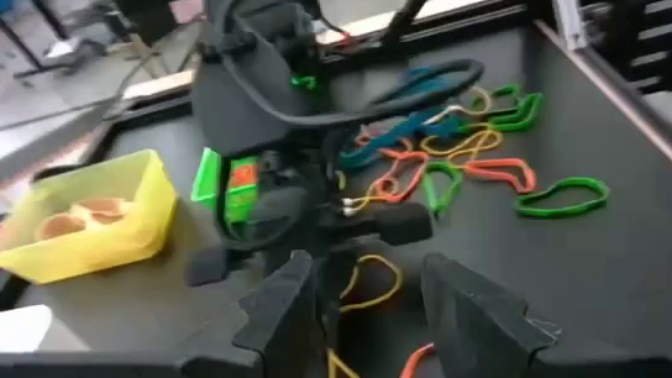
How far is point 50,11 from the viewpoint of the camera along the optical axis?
391.1cm

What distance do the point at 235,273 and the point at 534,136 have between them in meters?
0.339

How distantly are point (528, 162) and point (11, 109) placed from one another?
14.839 ft

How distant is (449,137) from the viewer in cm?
45.7

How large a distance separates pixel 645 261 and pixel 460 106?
239 mm

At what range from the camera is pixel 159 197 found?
465 millimetres

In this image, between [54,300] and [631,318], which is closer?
[631,318]

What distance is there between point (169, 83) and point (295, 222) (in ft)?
2.127

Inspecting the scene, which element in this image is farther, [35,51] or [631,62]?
[35,51]

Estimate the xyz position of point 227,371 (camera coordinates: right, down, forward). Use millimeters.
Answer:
(-12, 20, 44)

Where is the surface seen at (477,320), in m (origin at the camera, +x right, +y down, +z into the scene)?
(0.026, 0.024, 0.073)

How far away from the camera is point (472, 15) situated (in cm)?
63.7

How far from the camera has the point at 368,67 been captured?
0.624 meters

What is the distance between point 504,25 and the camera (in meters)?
0.602

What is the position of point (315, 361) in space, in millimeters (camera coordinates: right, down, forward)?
(-16, 135, 309)

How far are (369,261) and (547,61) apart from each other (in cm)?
36.0

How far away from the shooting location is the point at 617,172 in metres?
0.360

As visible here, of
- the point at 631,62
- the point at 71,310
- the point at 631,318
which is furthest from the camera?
the point at 631,62

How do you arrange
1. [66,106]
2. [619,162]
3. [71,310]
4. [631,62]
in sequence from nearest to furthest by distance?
[619,162], [71,310], [631,62], [66,106]

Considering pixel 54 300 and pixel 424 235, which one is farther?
pixel 54 300

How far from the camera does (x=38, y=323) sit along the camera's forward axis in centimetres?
31.5

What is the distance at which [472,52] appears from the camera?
1.882ft

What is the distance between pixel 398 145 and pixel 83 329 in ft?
1.278
